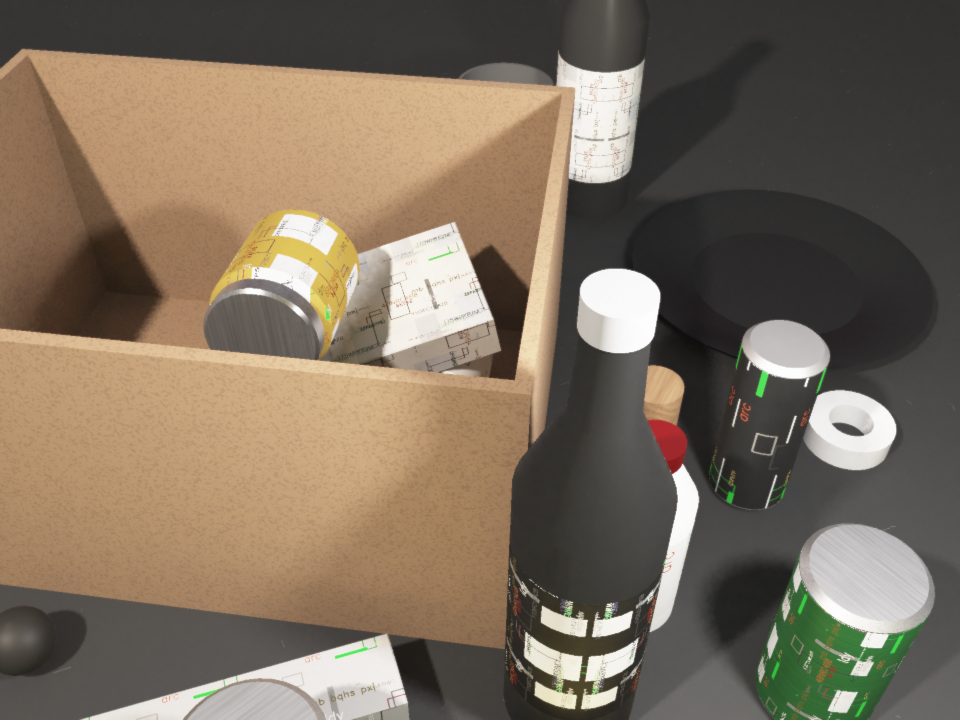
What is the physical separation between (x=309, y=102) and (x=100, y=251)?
0.249 m

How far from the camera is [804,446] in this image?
0.712 meters

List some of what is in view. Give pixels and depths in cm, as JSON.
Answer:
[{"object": "can", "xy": [767, 412], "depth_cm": 60.0}, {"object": "plate", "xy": [784, 273], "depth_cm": 85.8}]

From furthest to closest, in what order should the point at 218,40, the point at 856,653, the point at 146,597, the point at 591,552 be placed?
the point at 218,40
the point at 146,597
the point at 856,653
the point at 591,552

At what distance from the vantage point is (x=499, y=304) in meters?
0.785

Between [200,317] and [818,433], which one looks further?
[200,317]

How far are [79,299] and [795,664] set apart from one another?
610mm

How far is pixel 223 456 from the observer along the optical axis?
0.500m

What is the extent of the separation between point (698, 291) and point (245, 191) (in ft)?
1.278

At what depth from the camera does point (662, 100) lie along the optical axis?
110.1 centimetres

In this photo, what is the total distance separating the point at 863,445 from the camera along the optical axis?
2.254 feet

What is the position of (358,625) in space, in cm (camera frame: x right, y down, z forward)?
(-7.5, 16.4, 59.4)

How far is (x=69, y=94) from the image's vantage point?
70.7cm

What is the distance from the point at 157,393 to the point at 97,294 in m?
0.393

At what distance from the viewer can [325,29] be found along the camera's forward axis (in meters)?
1.237

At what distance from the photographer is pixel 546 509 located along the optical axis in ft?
1.368

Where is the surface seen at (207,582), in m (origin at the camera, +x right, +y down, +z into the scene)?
(-0.165, 0.135, 0.585)

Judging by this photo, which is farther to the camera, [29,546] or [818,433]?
[818,433]
